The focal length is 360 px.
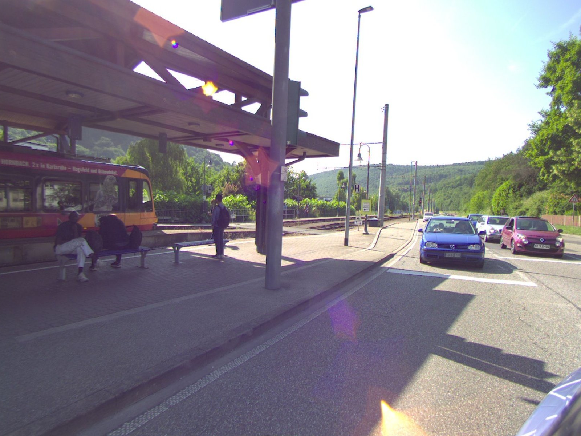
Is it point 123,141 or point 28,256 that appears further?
point 28,256

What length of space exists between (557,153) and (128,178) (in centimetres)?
2805

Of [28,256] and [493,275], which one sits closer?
[493,275]

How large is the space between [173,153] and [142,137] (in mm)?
27844

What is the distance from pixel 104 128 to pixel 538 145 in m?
31.2

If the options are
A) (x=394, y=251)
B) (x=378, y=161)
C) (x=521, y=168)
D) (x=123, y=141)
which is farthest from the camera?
(x=521, y=168)

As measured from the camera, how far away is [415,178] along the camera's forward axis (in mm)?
66218

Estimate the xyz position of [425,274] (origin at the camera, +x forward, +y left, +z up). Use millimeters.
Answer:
(8912, -3251, -1305)

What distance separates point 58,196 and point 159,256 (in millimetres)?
9444

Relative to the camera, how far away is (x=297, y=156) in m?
12.7

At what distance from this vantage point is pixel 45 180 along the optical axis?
1289 centimetres

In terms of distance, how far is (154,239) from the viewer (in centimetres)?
1503

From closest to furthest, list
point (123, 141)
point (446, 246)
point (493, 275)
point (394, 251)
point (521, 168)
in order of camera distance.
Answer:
point (123, 141) → point (493, 275) → point (446, 246) → point (394, 251) → point (521, 168)

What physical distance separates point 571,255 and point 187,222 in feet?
73.5

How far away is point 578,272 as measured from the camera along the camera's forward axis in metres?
9.88

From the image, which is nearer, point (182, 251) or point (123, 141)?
point (123, 141)

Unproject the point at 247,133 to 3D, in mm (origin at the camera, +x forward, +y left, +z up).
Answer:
(8663, 1045, 1965)

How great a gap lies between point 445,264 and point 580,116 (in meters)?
20.5

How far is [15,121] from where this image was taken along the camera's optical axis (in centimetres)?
1645

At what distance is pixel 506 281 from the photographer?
8230 millimetres

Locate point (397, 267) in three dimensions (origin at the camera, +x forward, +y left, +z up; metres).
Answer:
(9.68, -2.82, -1.27)

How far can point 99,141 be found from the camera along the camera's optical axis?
650 cm

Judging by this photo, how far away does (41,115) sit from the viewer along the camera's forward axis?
22.8 ft
